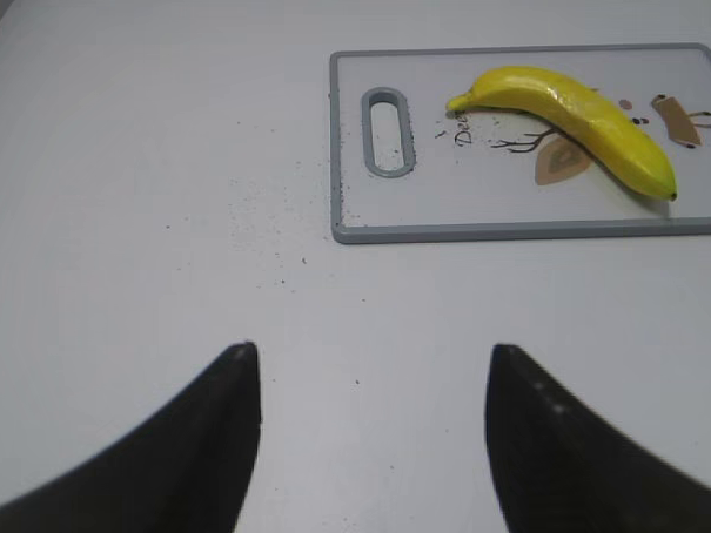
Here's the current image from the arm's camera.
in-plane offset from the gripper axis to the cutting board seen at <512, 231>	Right 0.103 m, then down 0.070 m
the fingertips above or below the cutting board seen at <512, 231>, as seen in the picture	Below
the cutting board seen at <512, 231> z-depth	0.412 m
